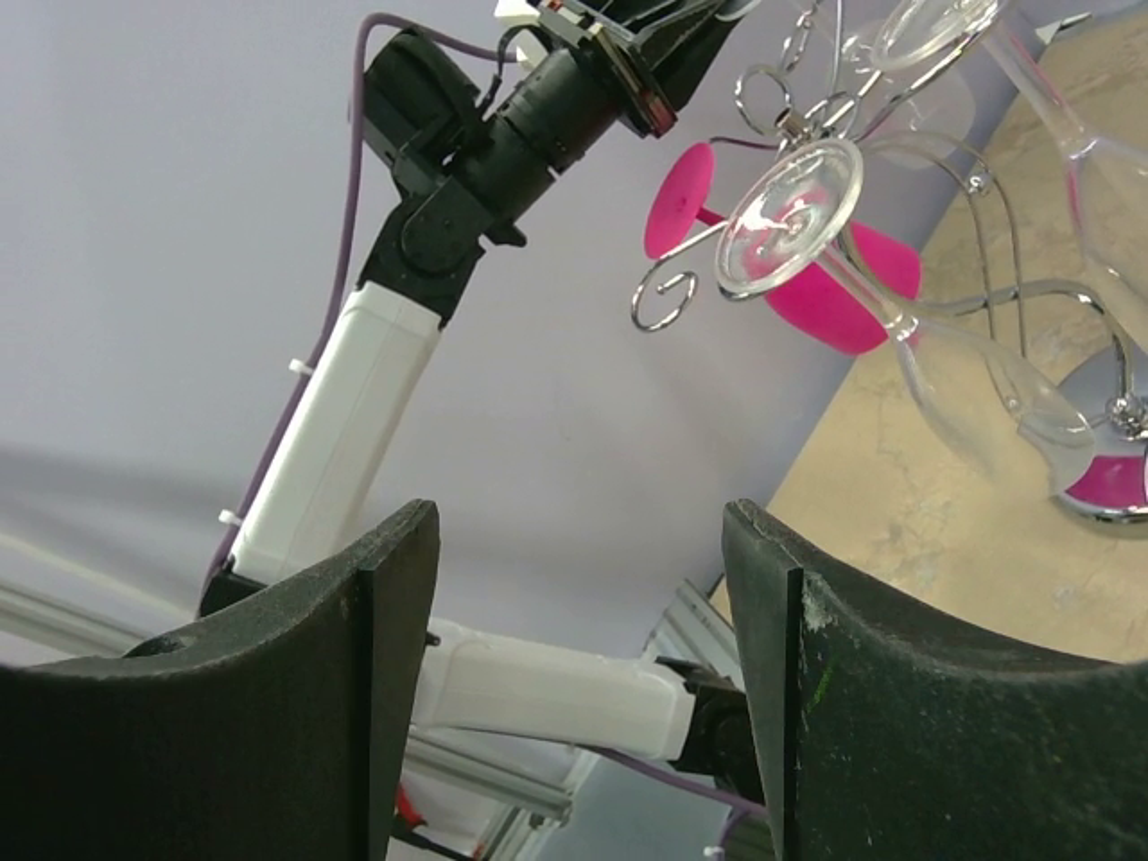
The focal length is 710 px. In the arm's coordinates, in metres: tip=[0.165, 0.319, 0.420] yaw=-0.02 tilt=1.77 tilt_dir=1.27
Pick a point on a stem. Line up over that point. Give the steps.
Stem: at (1010, 54)
Where the gripper would land: right of the picture
Offset right in the picture ~ 0.155 m, after correcting for the viewing angle (in raw pixels, the point is left of the landing spot)
Offset up in the picture ~ 0.170 m
Picture right, in the arm's axes = (cos(yaw), sin(yaw)) = (cos(-0.02), sin(-0.02)) = (1.000, -0.020)
Picture up, in the arm's axes = (-sin(yaw), cos(yaw)) = (0.020, 1.000)
Move = offset right * picture right + offset up * picture up = 0.155 * (1.000, -0.020) + 0.170 * (0.020, 1.000) = (0.158, 0.167) m
New position = tip + move = (0.165, 0.319) + (0.158, 0.167) = (0.323, 0.486) m
Length of the move = sqrt(0.158**2 + 0.167**2) = 0.230 m
Lined up already (within 0.02 m)? 0.230 >= 0.02, so no
